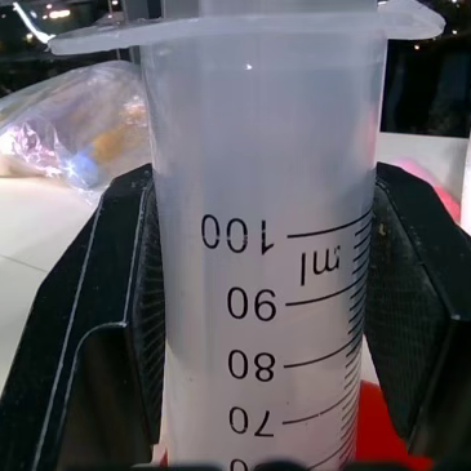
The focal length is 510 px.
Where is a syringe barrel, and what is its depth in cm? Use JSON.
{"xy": [266, 118], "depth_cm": 6.5}
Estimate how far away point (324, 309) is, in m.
0.073
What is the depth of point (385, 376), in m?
0.077
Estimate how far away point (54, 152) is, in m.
0.551
